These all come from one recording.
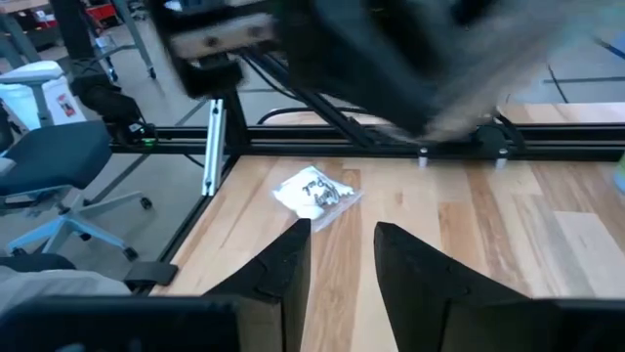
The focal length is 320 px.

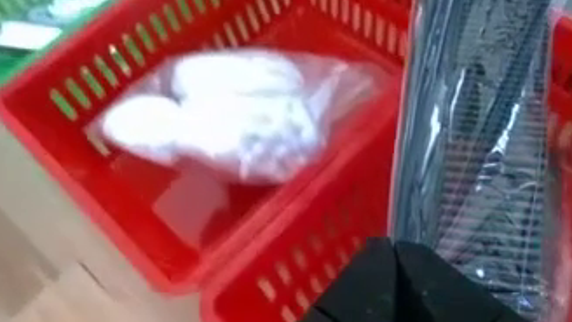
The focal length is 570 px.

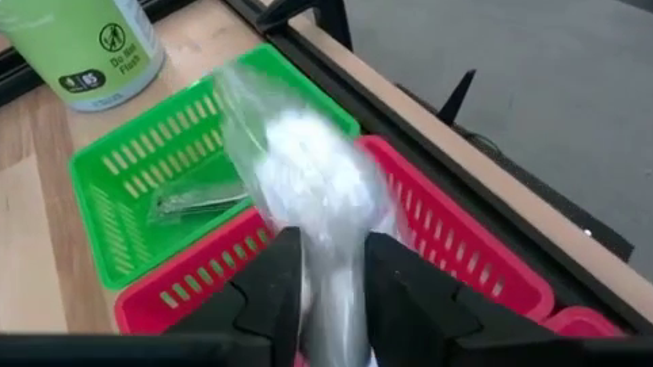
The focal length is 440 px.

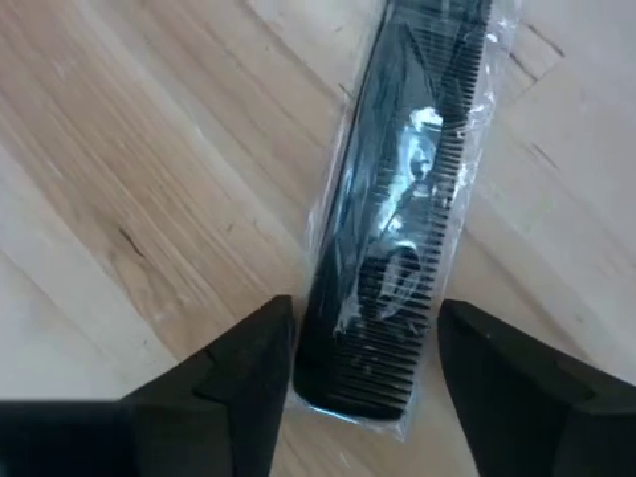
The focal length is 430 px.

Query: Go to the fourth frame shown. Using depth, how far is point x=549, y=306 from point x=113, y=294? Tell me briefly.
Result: Looks like 3.5 inches.
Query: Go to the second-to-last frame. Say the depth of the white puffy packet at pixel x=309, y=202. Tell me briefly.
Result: 4.3 inches, roughly.
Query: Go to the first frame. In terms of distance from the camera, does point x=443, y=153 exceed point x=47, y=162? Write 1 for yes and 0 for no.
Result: 0
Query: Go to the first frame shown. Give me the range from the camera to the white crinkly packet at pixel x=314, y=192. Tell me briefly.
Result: Around 16.8 inches.
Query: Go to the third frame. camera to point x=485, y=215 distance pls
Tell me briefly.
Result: Point x=485, y=215 sits about 9.4 inches away.
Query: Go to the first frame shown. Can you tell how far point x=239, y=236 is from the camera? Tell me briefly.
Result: Around 16.2 inches.
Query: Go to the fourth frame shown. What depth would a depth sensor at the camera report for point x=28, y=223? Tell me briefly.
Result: Depth: 3.6 inches.
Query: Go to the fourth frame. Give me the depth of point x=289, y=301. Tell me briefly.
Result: I'd say 3.3 inches.
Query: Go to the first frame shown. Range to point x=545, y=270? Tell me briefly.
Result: I'd say 12.6 inches.
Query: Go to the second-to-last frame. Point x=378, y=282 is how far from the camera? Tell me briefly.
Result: Close to 3.5 inches.
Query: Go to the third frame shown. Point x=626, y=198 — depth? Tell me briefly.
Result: I'd say 44.7 inches.
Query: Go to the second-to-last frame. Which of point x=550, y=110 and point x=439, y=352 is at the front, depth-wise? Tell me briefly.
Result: Point x=439, y=352, by the look of it.
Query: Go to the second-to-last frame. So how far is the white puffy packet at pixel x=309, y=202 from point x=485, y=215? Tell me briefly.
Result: Just about 6.1 inches.
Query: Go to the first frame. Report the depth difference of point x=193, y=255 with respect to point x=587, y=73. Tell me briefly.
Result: Just about -82.1 inches.
